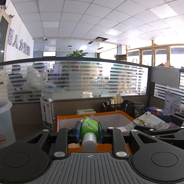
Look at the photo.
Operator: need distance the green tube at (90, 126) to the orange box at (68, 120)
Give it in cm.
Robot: 30.9
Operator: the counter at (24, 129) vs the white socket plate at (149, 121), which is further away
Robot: counter
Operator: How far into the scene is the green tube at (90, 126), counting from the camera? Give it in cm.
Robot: 11.7
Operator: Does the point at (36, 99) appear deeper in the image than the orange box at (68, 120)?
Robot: Yep.
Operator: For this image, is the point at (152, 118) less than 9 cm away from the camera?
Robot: Nope.
